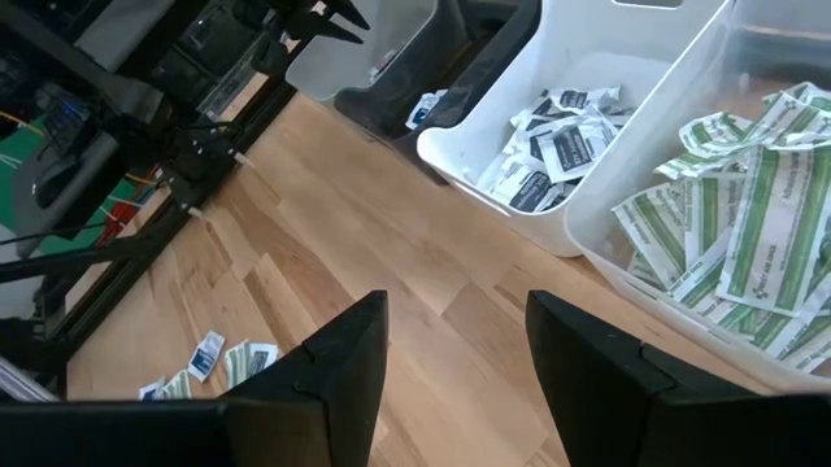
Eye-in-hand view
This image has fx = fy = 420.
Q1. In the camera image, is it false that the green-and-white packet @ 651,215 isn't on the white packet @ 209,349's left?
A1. no

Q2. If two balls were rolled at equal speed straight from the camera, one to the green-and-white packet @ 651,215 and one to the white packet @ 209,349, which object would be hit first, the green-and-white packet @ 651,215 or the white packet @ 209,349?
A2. the green-and-white packet

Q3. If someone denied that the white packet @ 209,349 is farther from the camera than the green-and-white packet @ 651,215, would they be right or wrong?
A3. wrong

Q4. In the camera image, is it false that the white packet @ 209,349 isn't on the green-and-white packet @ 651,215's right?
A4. no

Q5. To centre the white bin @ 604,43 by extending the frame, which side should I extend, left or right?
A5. right

